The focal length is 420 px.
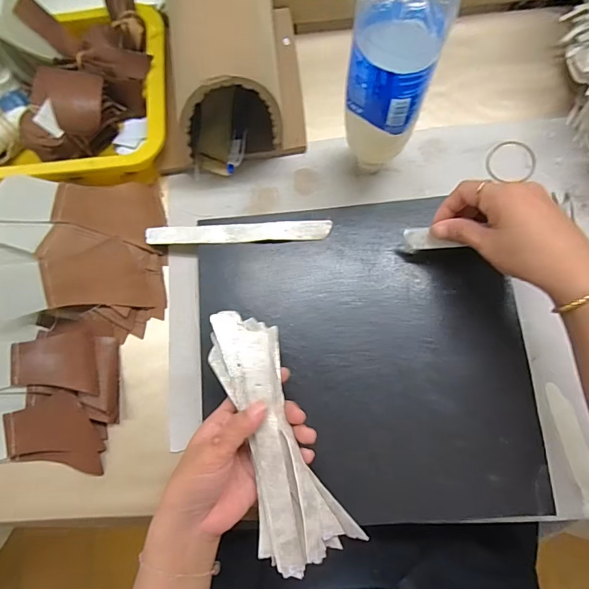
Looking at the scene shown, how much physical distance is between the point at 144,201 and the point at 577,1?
1.639 feet

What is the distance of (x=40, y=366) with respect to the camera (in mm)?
403

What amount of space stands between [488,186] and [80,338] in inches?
15.83

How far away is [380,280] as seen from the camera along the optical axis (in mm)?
421

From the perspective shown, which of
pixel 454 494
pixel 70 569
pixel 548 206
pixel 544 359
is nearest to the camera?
pixel 548 206

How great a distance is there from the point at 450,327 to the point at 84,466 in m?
0.384

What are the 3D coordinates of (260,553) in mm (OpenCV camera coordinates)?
(-29, 212, 324)

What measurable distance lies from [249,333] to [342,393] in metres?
0.115

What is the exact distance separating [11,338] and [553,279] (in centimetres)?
48.9

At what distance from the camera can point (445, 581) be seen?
38.6cm

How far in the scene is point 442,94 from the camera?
48.8 centimetres

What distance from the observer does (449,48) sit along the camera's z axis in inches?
19.87

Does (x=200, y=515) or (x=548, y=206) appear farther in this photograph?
(x=548, y=206)

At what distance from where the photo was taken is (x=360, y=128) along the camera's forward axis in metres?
0.417

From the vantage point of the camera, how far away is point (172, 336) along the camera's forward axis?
0.435m

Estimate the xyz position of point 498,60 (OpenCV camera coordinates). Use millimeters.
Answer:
(219, -251, 504)

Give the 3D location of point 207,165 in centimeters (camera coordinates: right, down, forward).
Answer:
(-9.7, -13.8, 47.4)

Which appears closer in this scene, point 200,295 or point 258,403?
point 258,403

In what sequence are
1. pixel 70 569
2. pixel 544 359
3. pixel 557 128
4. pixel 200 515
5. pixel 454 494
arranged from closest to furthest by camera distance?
pixel 200 515 → pixel 454 494 → pixel 544 359 → pixel 557 128 → pixel 70 569

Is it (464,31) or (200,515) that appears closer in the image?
(200,515)

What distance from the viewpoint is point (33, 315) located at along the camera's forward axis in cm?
42.4

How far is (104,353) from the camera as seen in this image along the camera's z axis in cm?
42.5

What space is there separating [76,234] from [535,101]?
0.503 metres
